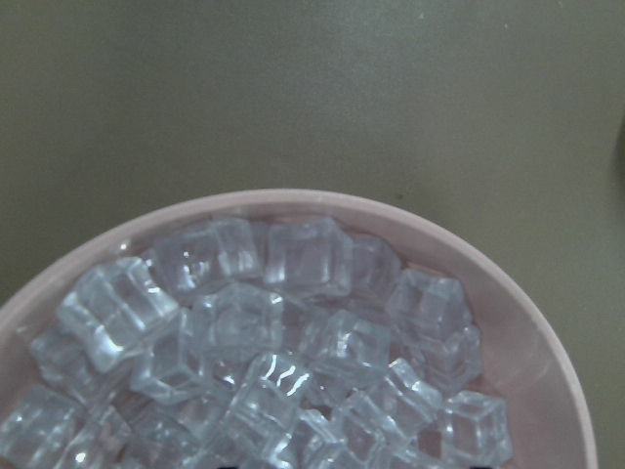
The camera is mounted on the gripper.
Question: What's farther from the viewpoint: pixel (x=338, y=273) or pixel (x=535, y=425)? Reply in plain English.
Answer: Farther: pixel (x=535, y=425)

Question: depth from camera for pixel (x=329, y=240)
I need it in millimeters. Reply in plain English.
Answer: Depth: 155mm.

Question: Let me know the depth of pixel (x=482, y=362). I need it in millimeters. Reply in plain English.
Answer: Approximately 179mm.

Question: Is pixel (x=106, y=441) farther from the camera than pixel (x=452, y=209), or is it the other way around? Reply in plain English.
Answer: The farther one is pixel (x=452, y=209).

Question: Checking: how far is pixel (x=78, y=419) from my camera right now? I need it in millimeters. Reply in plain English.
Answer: Around 152mm.

